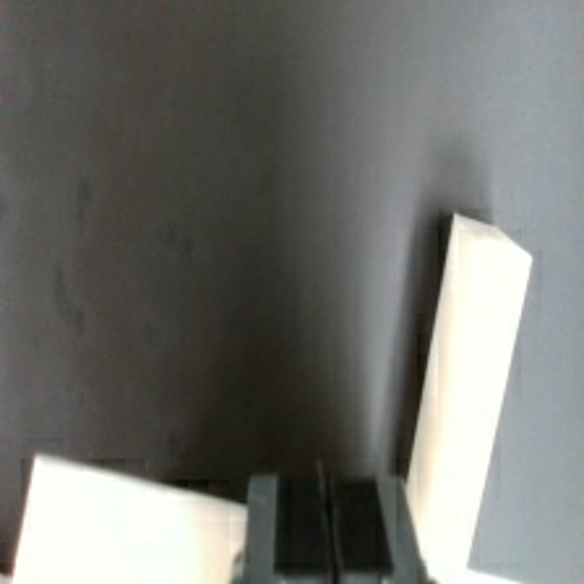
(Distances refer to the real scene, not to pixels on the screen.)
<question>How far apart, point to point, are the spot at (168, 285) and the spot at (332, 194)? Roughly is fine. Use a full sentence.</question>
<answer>The spot at (168, 285) and the spot at (332, 194) sit about 8cm from each other.</answer>
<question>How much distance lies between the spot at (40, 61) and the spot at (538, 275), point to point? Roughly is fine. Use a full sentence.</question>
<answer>Between the spot at (40, 61) and the spot at (538, 275), the distance is 23cm.</answer>
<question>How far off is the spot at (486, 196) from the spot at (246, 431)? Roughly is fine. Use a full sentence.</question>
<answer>In the real scene, the spot at (246, 431) and the spot at (486, 196) are separated by 13cm, point to point.</answer>
